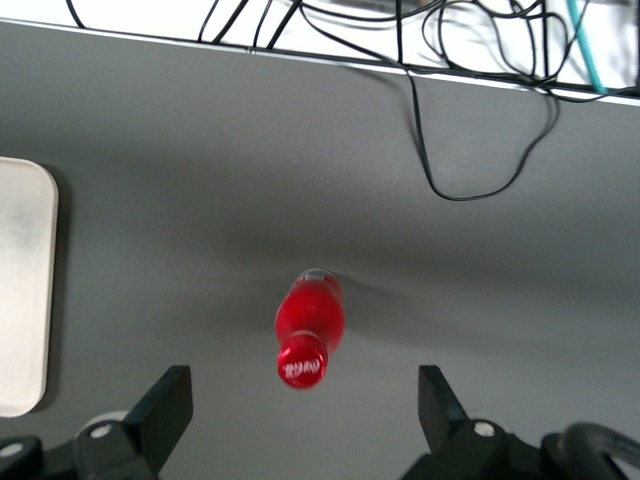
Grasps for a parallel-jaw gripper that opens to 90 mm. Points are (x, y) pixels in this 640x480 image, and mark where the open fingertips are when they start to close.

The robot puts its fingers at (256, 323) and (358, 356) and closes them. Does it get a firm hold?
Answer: Yes

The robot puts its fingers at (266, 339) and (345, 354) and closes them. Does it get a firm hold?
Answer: Yes

